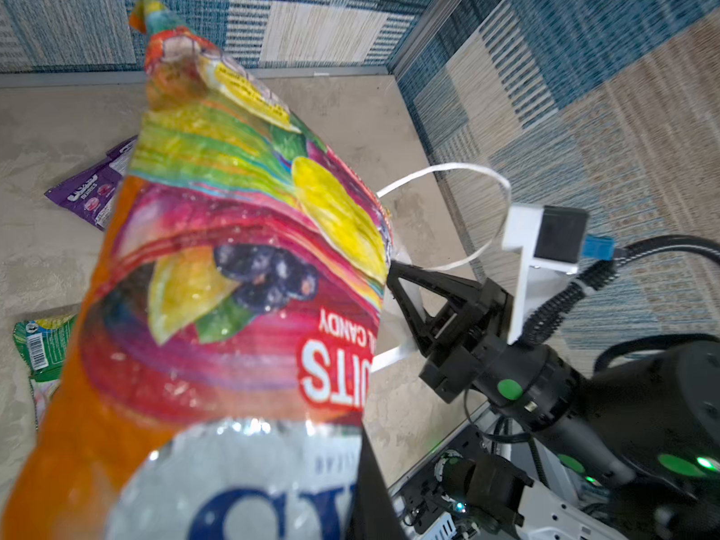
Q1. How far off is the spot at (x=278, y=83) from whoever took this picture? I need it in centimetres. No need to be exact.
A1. 56 cm.

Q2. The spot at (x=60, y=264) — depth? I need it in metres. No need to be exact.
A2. 0.35 m.

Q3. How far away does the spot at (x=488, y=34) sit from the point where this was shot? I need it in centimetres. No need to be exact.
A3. 59 cm.

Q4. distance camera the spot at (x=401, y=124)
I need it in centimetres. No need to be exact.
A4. 70 cm.

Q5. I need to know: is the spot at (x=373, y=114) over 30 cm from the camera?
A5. Yep.

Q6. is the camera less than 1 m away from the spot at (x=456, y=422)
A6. Yep.

